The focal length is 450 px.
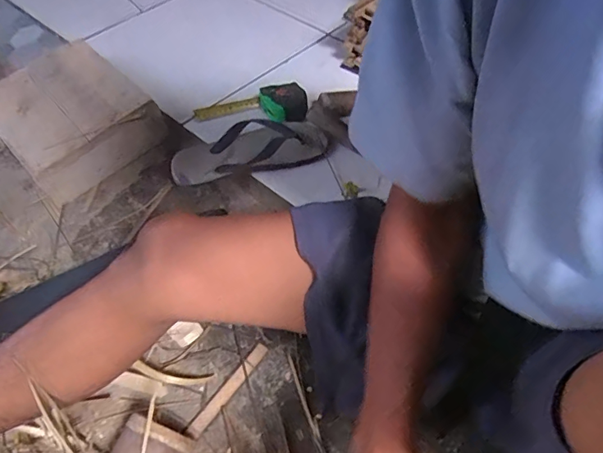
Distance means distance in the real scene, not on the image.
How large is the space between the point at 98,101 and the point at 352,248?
1.702ft

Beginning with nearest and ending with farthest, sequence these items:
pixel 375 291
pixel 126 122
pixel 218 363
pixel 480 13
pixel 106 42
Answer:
1. pixel 480 13
2. pixel 375 291
3. pixel 218 363
4. pixel 126 122
5. pixel 106 42

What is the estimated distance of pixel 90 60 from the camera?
832 millimetres

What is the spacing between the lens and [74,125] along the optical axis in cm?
72.1

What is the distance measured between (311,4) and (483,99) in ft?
4.567

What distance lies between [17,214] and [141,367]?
1.283 feet

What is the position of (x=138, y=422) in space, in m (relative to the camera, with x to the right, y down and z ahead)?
(-0.177, 0.214, 0.491)

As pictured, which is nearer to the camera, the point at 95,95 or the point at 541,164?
the point at 541,164

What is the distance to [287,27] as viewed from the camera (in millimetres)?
1411

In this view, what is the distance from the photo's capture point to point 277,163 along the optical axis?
0.714 meters

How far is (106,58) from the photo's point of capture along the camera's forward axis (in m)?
0.871

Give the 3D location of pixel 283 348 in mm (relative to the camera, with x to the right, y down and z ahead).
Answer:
(-24, 163, 599)

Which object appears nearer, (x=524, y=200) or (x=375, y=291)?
(x=524, y=200)

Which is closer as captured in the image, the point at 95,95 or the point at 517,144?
the point at 517,144

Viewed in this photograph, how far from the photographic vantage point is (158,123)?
0.795m

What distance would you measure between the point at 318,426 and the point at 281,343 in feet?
0.381

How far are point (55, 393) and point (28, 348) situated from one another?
0.185 ft

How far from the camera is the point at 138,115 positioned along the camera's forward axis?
0.754 meters

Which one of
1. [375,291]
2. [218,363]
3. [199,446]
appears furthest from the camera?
[218,363]

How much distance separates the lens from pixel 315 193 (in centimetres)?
72.1

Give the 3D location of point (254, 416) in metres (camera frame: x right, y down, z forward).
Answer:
(-0.058, 0.233, 0.554)

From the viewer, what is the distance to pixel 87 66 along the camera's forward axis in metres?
0.809

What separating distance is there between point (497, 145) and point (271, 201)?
0.511 m
